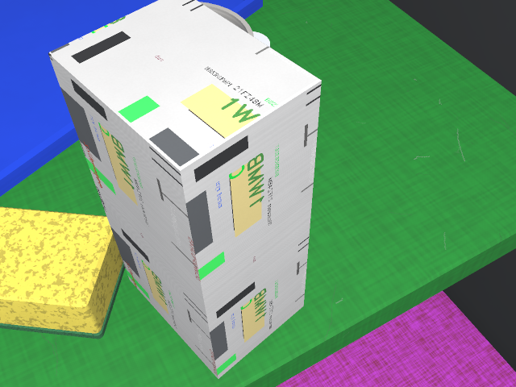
| the box seen at 199,168 z-depth | 200 mm. |
| the surface at 31,25 range from camera | 547 mm. |
| camera depth of the surface at 182,89 | 218 mm. |
| distance from camera to the surface at 82,89 | 227 mm. |
| camera proximity the surface at 232,196 vs the surface at 4,225 | The surface at 232,196. |
| 3D dist the box seen at 199,168 to the surface at 4,225 | 200 mm. |
